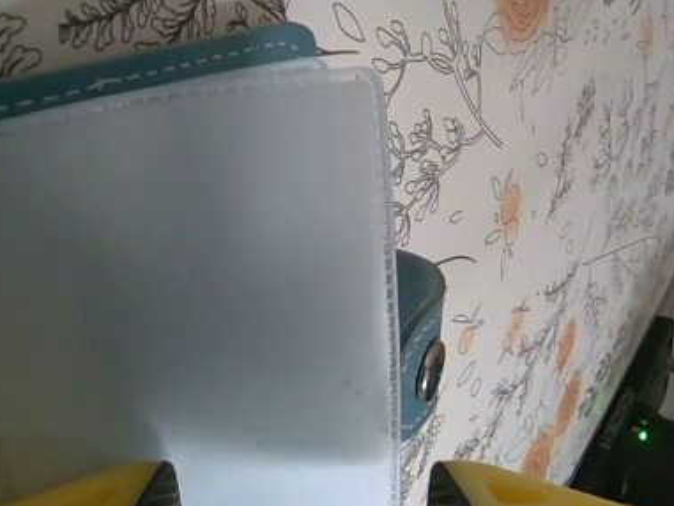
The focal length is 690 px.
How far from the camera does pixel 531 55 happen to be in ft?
0.66

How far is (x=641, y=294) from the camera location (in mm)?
394

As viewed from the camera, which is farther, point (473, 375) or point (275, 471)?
point (473, 375)

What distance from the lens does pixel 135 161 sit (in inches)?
2.98

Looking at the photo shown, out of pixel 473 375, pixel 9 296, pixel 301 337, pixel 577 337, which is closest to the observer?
pixel 9 296

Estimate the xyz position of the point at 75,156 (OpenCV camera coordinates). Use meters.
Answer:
(-0.028, -0.010, 0.072)

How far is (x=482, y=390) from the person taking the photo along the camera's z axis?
0.730 ft

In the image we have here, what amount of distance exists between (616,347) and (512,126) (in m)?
0.22

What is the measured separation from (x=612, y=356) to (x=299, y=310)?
1.034 ft

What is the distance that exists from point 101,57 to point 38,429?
47 mm

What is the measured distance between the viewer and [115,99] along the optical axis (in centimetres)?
7.3

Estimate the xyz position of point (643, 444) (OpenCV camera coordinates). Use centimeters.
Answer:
(16.3, 10.3, 38.0)

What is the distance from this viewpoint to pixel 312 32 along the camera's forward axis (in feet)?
0.35

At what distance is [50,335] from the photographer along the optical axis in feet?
0.25

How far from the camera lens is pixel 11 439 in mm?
79

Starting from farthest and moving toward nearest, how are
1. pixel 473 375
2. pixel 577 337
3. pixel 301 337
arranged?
pixel 577 337 > pixel 473 375 > pixel 301 337

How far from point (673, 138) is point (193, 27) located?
0.34 metres

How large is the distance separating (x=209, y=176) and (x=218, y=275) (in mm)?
13

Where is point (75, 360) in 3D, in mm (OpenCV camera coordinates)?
(-31, 13, 80)

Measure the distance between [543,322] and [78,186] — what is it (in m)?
0.22

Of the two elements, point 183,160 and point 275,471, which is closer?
point 183,160

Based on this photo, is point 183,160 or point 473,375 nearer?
point 183,160

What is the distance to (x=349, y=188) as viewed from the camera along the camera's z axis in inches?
3.56
